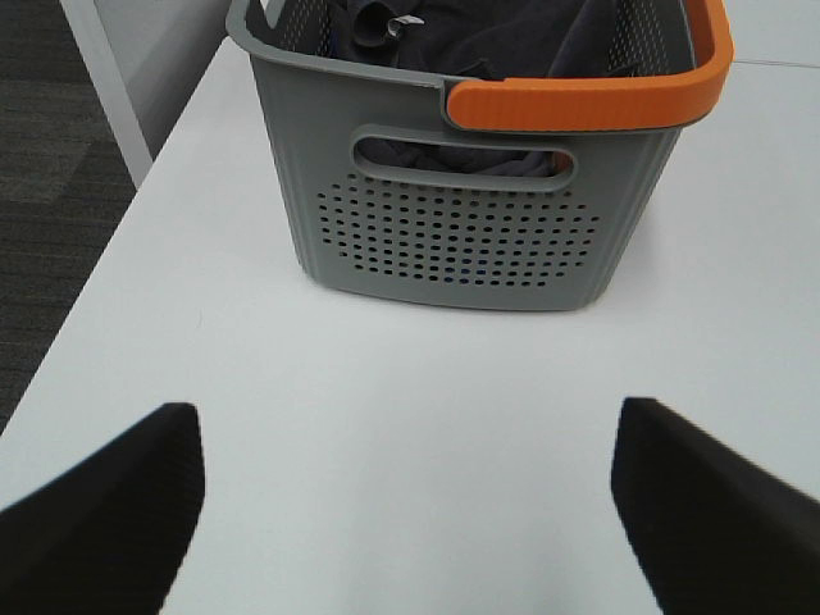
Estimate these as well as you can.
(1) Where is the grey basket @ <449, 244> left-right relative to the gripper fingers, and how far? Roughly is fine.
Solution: Probably 3 cm right.
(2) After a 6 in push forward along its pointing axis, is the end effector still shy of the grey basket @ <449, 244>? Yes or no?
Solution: Yes.
